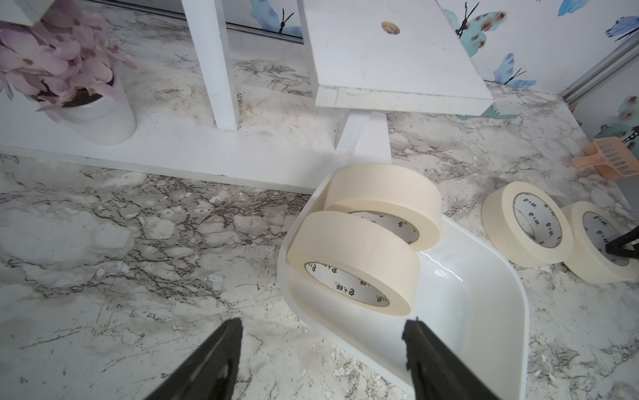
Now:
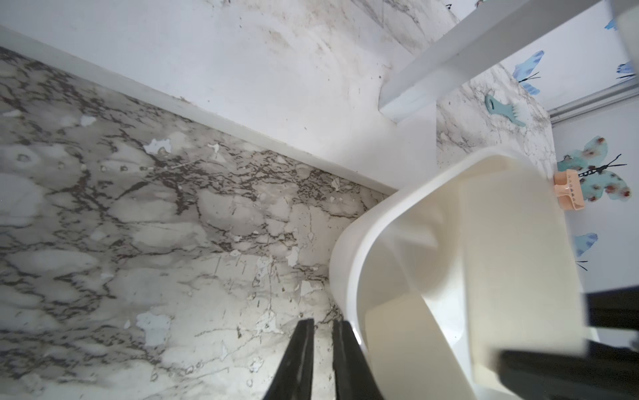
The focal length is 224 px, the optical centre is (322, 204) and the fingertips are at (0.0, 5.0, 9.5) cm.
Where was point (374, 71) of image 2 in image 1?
[330, 128]
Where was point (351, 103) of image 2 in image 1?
[315, 151]
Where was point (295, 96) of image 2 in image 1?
[278, 158]
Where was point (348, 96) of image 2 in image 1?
[312, 148]
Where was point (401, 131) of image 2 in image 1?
[356, 158]
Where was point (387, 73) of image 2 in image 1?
[340, 126]
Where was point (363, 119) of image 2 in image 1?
[324, 158]
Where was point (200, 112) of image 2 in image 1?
[230, 178]
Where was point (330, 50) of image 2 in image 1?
[297, 128]
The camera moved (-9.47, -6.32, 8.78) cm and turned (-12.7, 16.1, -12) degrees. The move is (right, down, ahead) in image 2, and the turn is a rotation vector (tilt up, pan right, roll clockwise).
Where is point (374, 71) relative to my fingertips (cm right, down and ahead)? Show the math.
Match in image 1: (330, 128)
Lens distortion: small
With the camera's turn undone = (330, 128) rotated by (12.7, -16.1, 12) degrees = (287, 62)
Parallax in x = 287 - 374 = -87 px
Pixels from centre = 287 - 322 = -35 px
Depth = (focal length * move right - pixels from centre * move ahead) / parallax = (224 * (-9.47) - (-35) * 8.78) / (-87) = (-2121.28 - (-307.3)) / (-87) = -1813.98 / (-87) = 20.9 cm
Right of the camera: about 4.8 cm
Down from the camera: about -11.6 cm
Offset = (right, down, depth) - fingertips = (4.8, -11.6, 20.9) - (0.0, 5.0, 9.5) = (4.8, -16.6, 11.4) cm
Between the fingers? no
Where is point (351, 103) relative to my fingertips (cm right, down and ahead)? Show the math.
Match in image 1: (315, 151)
Lens distortion: small
With the camera's turn undone = (315, 151) rotated by (12.7, -16.1, 12) degrees = (265, 83)
Parallax in x = 265 - 351 = -86 px
Pixels from centre = 265 - 322 = -57 px
Depth = (focal length * move right - pixels from centre * move ahead) / parallax = (224 * (-9.47) - (-57) * 8.78) / (-86) = (-2121.28 - (-500.46)) / (-86) = -1620.82 / (-86) = 18.8 cm
Right of the camera: about 2.5 cm
Down from the camera: about -7.9 cm
Offset = (right, down, depth) - fingertips = (2.5, -7.9, 18.8) - (0.0, 5.0, 9.5) = (2.5, -12.9, 9.3) cm
Between the fingers? no
